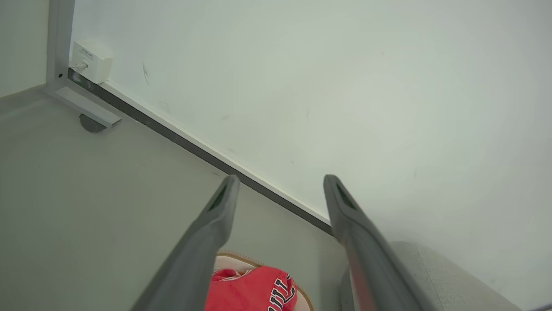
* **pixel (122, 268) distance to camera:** 43.1 cm
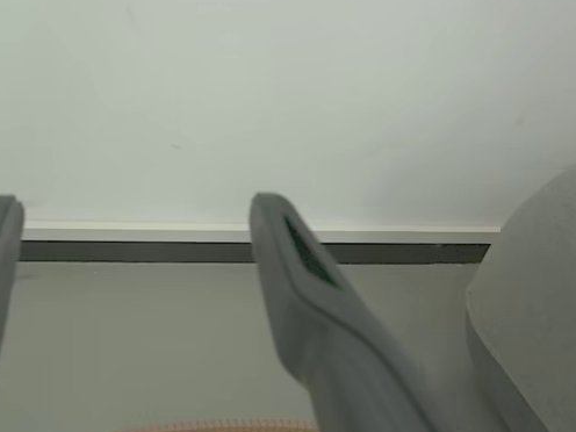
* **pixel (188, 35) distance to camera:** 65.4 cm
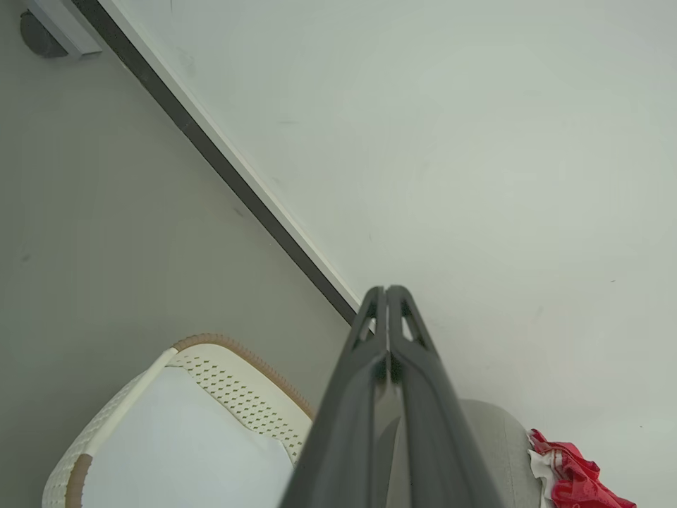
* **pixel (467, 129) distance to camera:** 58.1 cm
